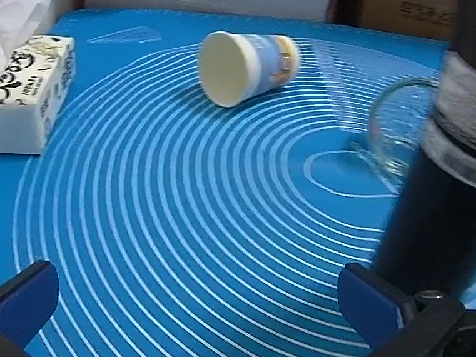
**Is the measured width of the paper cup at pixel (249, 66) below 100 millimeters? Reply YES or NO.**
YES

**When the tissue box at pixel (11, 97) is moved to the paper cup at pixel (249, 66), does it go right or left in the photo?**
right

